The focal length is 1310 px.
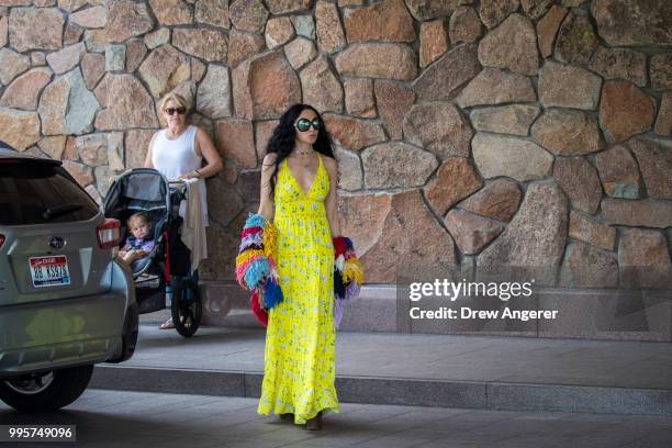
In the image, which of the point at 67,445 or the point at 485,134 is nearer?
the point at 67,445

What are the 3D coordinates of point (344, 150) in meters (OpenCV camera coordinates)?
(0.08, -0.70, 12.55)

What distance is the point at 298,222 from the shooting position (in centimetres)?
842

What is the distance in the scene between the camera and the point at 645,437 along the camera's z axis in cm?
773

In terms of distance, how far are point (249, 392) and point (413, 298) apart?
113 inches

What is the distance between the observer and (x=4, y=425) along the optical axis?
27.7 feet

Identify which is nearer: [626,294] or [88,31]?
[626,294]

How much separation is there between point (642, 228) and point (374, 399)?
336cm

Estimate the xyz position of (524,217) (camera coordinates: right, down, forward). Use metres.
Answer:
(1.70, -0.05, 11.76)

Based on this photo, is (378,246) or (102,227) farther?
(378,246)

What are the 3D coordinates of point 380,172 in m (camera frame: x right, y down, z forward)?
(0.42, -0.48, 12.38)

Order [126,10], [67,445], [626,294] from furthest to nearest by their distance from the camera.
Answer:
[126,10] → [626,294] → [67,445]

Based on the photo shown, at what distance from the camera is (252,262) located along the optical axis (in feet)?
26.8

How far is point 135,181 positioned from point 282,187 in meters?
4.01

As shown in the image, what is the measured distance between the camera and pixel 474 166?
11984 millimetres

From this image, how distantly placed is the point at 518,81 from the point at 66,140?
5449 mm

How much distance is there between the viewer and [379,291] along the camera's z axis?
1220 cm

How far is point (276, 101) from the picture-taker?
12906 millimetres

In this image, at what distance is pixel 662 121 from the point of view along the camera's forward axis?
36.8 feet

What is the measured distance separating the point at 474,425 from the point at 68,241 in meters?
2.83

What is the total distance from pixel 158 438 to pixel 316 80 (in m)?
5.47

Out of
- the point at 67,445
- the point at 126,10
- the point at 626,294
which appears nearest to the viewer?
the point at 67,445

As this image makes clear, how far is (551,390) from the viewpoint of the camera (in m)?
8.77
